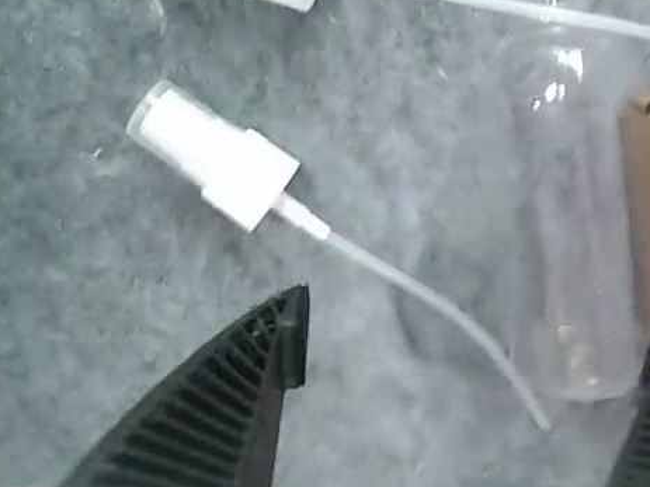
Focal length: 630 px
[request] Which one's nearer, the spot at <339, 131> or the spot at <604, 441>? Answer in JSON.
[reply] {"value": "spot at <339, 131>"}
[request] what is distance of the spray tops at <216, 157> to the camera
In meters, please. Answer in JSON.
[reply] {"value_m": 0.167}
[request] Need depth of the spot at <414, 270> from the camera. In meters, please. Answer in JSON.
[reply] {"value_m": 0.191}
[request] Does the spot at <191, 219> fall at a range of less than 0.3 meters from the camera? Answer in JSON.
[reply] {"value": true}
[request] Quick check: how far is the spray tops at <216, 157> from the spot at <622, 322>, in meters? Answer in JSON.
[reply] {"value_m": 0.137}
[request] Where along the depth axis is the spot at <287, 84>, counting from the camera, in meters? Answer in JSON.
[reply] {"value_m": 0.175}
